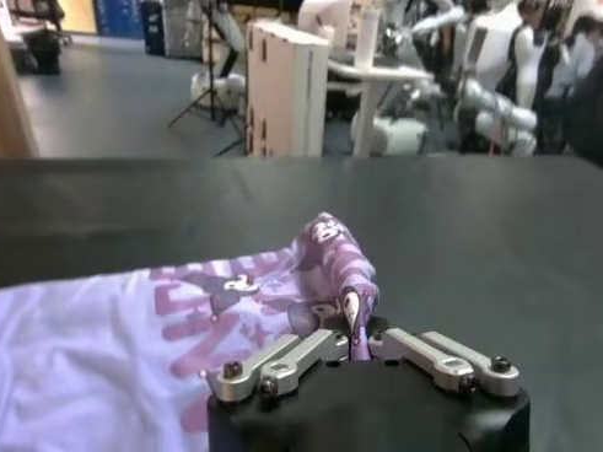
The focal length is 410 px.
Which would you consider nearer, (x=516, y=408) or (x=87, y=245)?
(x=516, y=408)

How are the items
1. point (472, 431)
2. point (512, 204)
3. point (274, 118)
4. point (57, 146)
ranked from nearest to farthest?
1. point (472, 431)
2. point (512, 204)
3. point (274, 118)
4. point (57, 146)

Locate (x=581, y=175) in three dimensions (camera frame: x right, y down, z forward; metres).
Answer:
(0.483, -0.088, 0.652)

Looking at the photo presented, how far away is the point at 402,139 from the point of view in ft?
9.280

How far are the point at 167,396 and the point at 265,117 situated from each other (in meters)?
1.446

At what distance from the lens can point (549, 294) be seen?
1.188ft

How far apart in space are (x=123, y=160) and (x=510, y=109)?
164.7 centimetres

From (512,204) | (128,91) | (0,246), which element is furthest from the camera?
(128,91)

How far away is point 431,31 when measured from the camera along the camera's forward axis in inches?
96.58

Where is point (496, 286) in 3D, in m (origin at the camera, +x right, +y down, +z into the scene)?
(0.185, 0.058, 0.366)

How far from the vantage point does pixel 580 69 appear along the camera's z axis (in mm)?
2879

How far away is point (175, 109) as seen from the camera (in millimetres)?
3602

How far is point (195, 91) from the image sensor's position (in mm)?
3624

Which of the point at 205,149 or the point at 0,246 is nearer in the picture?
the point at 0,246

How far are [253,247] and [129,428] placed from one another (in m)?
0.184

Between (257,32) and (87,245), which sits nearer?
(87,245)

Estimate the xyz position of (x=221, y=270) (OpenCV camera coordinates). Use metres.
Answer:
(-0.063, 0.036, 0.329)

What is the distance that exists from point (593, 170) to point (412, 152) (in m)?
2.290

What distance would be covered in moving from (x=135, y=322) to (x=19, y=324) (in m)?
0.072

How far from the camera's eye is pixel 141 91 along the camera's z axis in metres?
4.072

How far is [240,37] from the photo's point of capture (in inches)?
132.73

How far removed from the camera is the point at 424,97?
84.30 inches

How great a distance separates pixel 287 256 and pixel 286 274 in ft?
0.065
